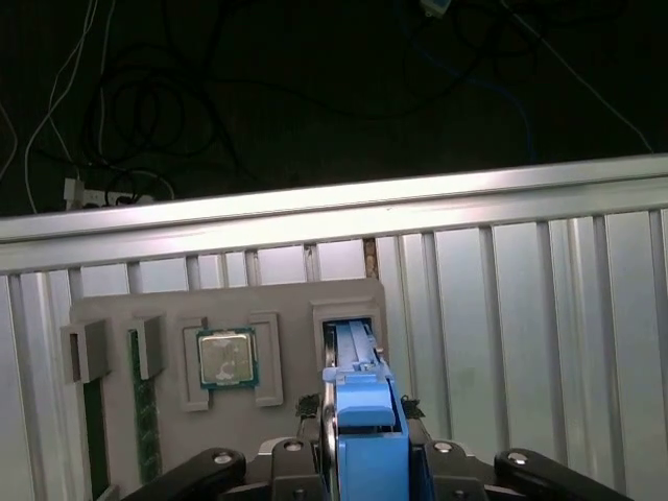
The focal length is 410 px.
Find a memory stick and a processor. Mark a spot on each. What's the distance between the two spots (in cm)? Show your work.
Memory stick: at (146, 406), depth ≈ 25.5 cm
Processor: at (227, 358), depth ≈ 25.7 cm
Offset across the image ≈ 5.8 cm
Depth offset = 25.7 − 25.5 = 0.2 cm
Distance = √(offset across the image² + depth offset²) = √(5.8² + 0.2²) = 5.8 cm
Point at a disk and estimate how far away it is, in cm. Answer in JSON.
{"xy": [354, 339], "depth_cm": 20.4}
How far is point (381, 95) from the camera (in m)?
1.088
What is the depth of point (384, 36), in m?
1.081
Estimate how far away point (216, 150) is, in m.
1.080
